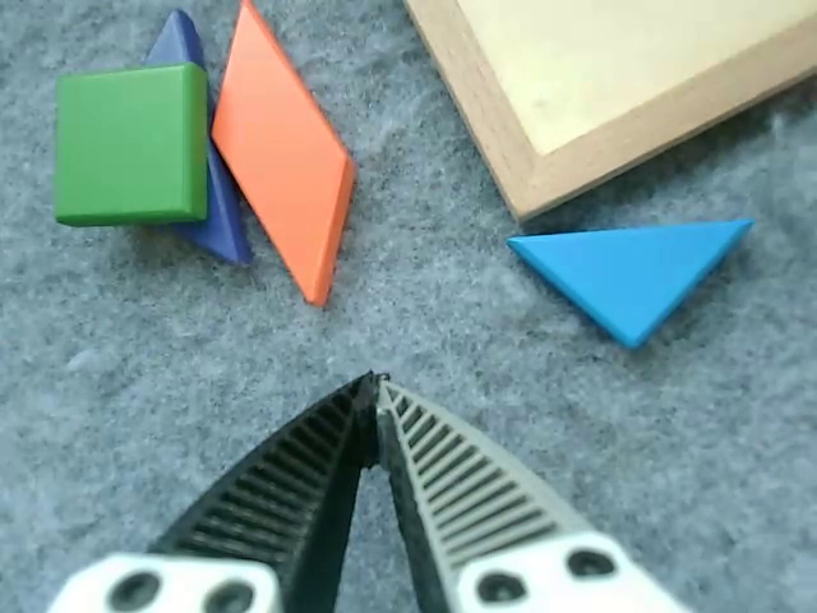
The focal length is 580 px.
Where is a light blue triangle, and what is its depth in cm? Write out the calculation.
Location: (632, 261)
Edges: (629, 227), (638, 345)
Size in pixels = sqrt((638 - 629)^2 + (345 - 227)^2) = 118 px
True size ≈ 2.3 cm
Distance = focal length * true size / size in pixels = 580 * 2.3 / 118 = 11.3 cm
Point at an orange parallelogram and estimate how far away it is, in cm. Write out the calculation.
Location: (282, 147)
Edges: (235, 181), (329, 124)
Size in pixels = sqrt((329 - 235)^2 + (181 - 124)^2) = 110 px
True size ≈ 2.5 cm
Distance = focal length * true size / size in pixels = 580 * 2.5 / 110 = 13.2 cm
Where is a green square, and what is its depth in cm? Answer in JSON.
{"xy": [128, 142], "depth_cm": 12.8}
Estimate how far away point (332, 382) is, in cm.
13.3
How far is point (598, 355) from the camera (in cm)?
12.1
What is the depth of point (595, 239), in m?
0.11
